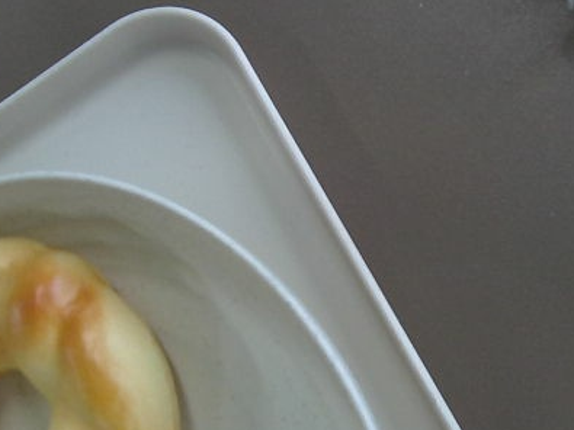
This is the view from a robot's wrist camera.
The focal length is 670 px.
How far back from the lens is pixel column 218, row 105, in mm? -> 231 mm
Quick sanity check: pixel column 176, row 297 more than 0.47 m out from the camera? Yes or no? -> no
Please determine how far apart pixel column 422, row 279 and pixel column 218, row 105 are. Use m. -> 0.090 m
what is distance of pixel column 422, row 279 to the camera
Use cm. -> 20.2 cm
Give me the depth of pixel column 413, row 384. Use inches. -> 7.7 in
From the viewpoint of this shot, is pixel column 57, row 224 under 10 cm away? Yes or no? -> no
